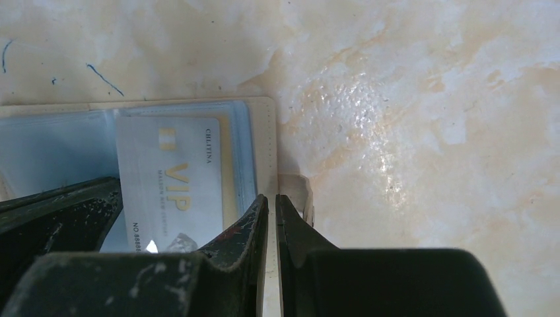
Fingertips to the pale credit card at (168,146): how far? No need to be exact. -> 61mm
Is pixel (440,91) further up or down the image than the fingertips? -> up
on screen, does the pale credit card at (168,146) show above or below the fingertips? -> above
